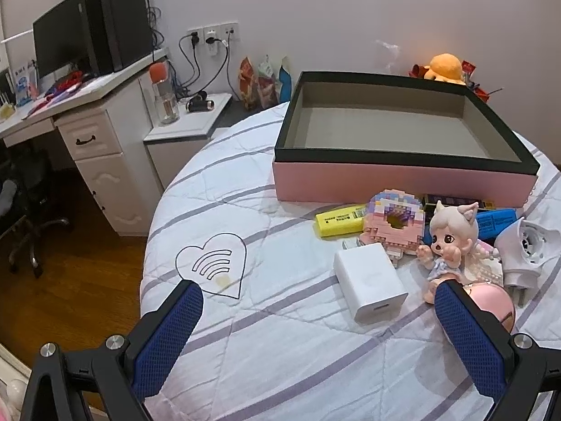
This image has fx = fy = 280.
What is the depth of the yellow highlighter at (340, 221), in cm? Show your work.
Actual span: about 2.7 cm
Endpoints: (338, 207), (343, 236)
Apparent span = sqrt((343 - 338)^2 + (236 - 207)^2) = 29 px
Depth = focal length * actual span / apparent span = 280 * 2.7 / 29 = 26.1 cm
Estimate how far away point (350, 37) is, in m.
1.072
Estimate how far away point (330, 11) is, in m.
0.995
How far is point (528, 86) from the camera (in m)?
1.137
